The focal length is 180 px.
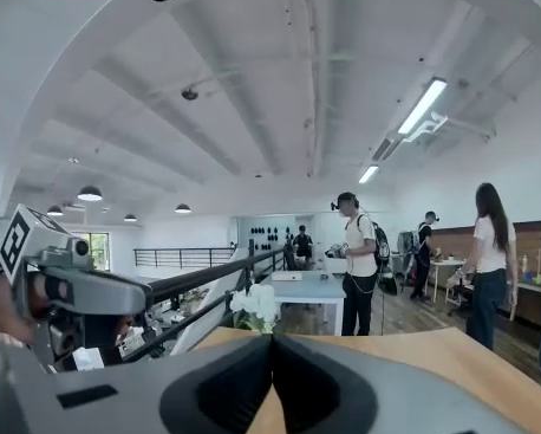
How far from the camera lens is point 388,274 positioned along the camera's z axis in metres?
1.66

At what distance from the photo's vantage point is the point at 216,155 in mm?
4864

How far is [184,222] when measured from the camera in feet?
19.23

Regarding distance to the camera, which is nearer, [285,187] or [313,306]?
[313,306]

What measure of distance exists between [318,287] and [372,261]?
68.5cm

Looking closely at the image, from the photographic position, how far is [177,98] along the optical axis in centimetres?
278.8

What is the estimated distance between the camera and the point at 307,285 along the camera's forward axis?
1625 millimetres

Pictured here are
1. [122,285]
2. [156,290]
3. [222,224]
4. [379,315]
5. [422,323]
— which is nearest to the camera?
[122,285]

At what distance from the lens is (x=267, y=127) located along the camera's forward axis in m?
3.82

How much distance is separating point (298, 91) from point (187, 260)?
556.3cm

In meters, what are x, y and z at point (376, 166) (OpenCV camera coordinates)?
(2.412, -1.237, 3.772)

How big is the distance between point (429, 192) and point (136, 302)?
5257 mm

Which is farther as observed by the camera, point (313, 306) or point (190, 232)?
point (190, 232)

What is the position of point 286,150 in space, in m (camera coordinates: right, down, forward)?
(0.423, -1.797, 4.782)

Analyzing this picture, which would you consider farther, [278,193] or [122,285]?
[278,193]

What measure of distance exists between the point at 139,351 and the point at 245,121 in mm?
3768

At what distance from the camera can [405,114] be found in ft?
8.44

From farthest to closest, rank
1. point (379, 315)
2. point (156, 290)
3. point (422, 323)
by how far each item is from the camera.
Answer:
point (379, 315)
point (422, 323)
point (156, 290)

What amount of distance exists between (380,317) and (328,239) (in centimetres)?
338.9

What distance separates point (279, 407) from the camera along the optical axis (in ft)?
0.98

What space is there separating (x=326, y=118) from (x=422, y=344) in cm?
369.9

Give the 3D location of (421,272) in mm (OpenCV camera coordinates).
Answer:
(3036, 1004, 2810)

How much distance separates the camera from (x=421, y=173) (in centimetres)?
380.4
